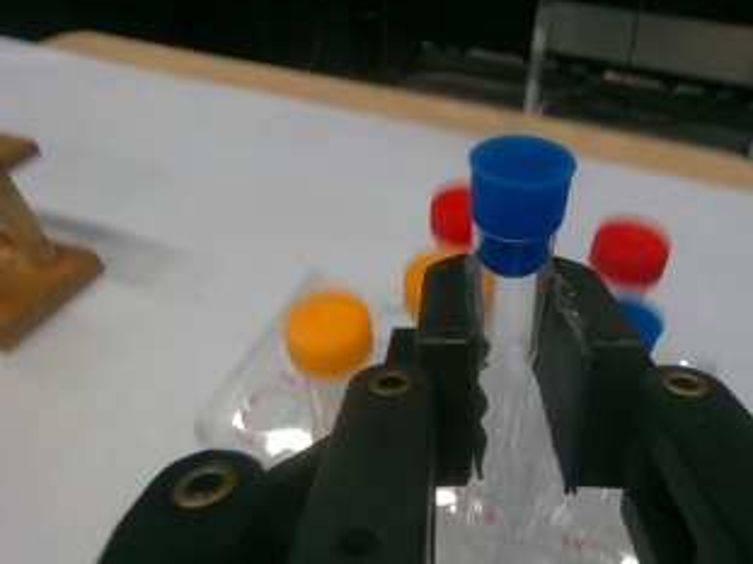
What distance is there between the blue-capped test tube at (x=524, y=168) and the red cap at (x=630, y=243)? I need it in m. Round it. Estimated: 0.08 m.
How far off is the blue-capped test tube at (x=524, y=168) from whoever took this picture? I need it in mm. 67 mm from the camera.
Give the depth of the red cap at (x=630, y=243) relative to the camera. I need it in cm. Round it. About 14 cm from the camera.
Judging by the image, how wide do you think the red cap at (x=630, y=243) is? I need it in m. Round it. Somewhere near 0.02 m.
